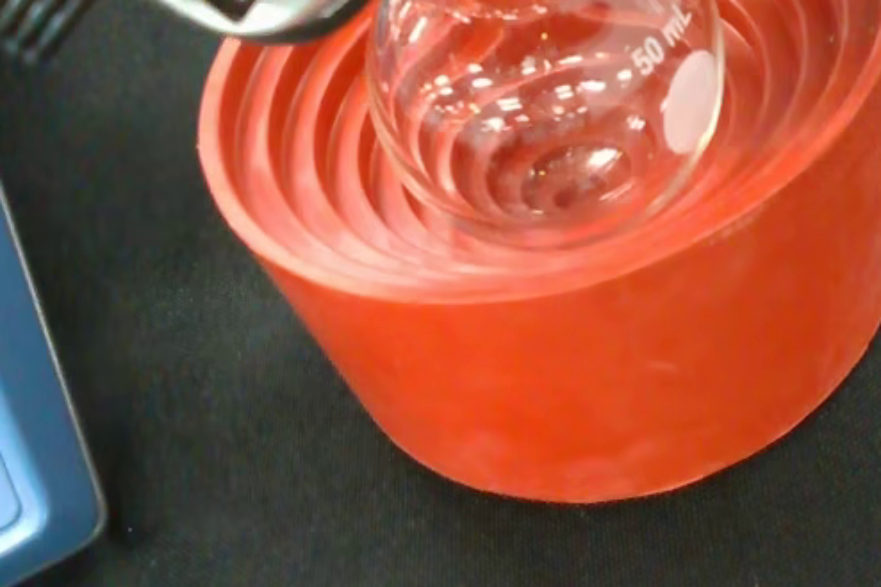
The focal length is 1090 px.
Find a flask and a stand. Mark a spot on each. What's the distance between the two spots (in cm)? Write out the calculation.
Flask: at (546, 102), depth: about 14.5 cm
Stand: at (617, 368), depth: about 13.2 cm
Offset in the image plane: about 3.6 cm
Depth offset = 14.5 - 13.2 = 1.3 cm
Total distance = sqrt(offset in the image plane^2 + depth offset^2) = sqrt(3.6^2 + 1.3^2) = 3.8 cm
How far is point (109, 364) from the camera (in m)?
0.200
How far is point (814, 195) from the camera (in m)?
0.124
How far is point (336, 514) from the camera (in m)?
0.170
